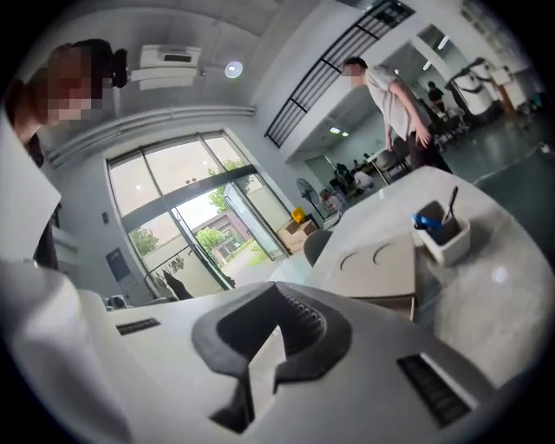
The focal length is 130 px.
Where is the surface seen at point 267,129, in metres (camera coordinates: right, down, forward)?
(-0.397, -3.185, 4.159)

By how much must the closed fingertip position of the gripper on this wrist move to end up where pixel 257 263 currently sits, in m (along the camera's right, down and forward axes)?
(-0.529, 1.061, 3.038)

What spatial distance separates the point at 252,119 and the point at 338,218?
15.858 ft

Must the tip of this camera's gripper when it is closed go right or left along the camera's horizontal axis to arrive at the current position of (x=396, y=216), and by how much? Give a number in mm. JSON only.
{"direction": "right", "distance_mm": 463}

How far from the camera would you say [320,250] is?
0.77 m

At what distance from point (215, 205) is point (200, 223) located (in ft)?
2.01

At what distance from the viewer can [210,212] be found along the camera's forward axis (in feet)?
9.24

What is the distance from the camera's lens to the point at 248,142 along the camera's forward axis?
147.31 inches

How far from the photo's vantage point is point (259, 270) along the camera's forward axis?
3.03 meters

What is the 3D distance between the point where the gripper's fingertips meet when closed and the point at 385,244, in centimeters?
34.8

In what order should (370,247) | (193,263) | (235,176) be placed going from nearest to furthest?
(370,247)
(193,263)
(235,176)

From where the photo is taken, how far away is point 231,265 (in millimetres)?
2665

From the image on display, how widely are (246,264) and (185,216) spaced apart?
1.72 m

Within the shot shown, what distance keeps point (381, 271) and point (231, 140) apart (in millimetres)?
4706

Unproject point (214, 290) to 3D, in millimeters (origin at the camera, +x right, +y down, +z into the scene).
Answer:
(-1151, 1289, 2051)

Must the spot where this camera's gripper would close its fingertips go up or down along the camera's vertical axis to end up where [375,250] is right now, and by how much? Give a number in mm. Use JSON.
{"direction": "down", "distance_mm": 33}

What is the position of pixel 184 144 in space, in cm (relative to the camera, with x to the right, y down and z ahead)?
(-256.6, -202.0, 283.1)

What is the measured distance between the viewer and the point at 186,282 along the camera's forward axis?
180.6 cm

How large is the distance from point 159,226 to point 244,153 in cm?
303.9

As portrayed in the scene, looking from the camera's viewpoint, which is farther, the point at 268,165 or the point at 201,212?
the point at 268,165

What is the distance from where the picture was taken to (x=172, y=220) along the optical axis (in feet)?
6.87

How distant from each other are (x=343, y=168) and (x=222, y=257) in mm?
6285

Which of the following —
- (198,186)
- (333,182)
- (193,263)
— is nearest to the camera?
(193,263)

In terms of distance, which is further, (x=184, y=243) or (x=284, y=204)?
(x=284, y=204)

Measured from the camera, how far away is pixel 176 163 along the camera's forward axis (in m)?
2.54

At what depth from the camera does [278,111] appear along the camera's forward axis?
11.851 feet

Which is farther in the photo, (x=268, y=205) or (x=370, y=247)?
(x=268, y=205)
